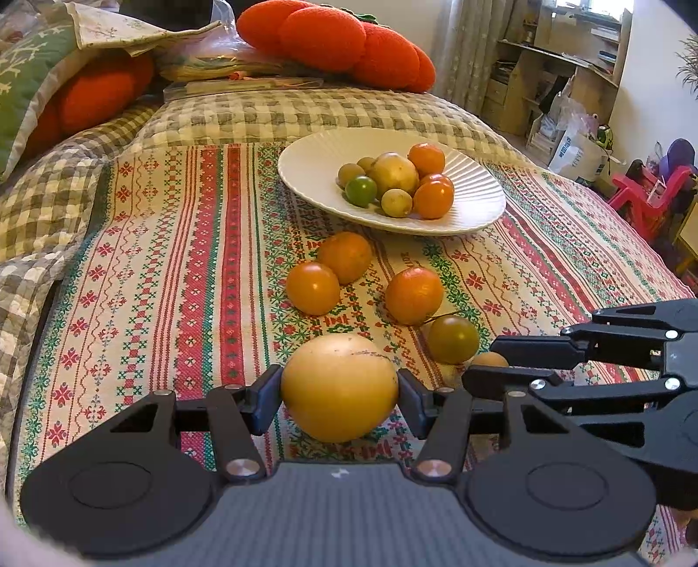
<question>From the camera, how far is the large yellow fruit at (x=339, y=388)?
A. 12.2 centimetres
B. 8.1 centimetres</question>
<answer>A.</answer>
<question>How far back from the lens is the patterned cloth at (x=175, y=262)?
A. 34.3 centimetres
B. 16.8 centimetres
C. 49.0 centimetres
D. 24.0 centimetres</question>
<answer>D.</answer>
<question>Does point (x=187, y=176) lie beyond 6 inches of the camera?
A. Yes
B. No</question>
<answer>A.</answer>
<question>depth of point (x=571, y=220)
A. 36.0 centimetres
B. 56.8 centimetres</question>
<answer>A.</answer>
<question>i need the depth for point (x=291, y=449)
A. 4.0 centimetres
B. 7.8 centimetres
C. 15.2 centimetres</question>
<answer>C.</answer>
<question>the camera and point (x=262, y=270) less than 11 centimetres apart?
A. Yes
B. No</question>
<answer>B.</answer>
